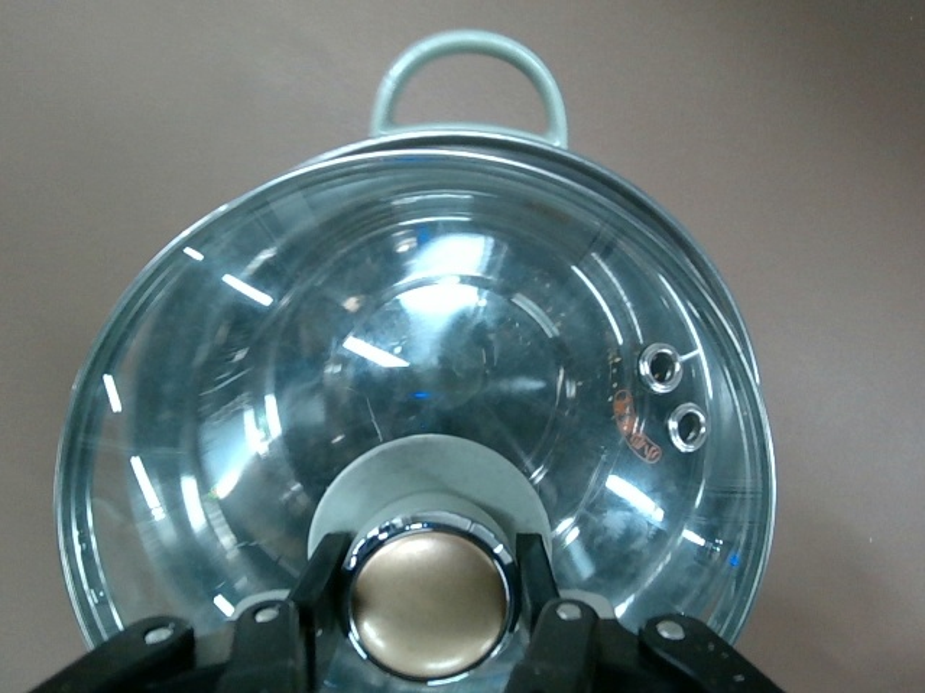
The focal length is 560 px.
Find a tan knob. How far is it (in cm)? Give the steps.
Location: (428, 599)
Edge pixels: (351, 605), (508, 605)
Span in the image = 508 − 351 = 157 px
Physical span ≈ 3.7 cm
Depth = focal length × physical span / span in the image = 560 × 3.7 / 157 = 13.2 cm
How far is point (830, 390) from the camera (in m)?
0.368
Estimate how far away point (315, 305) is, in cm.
18.9
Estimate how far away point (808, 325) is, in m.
0.359
